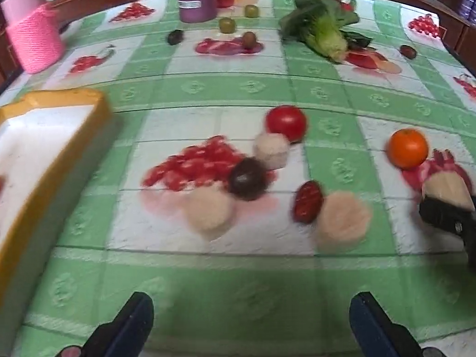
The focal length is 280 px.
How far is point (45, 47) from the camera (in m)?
0.284
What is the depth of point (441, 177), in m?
0.161
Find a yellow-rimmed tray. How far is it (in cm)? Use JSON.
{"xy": [46, 142], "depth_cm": 21.7}
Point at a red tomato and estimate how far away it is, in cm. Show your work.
Pixel: (286, 120)
Edge pixels: (268, 112), (306, 130)
Span in pixels = sqrt((306 - 268)^2 + (130 - 112)^2) = 42 px
Physical span: about 3.1 cm
Distance from the camera = focal length * physical span / span in pixels = 280 * 3.1 / 42 = 20.7 cm
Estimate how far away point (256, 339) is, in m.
0.143
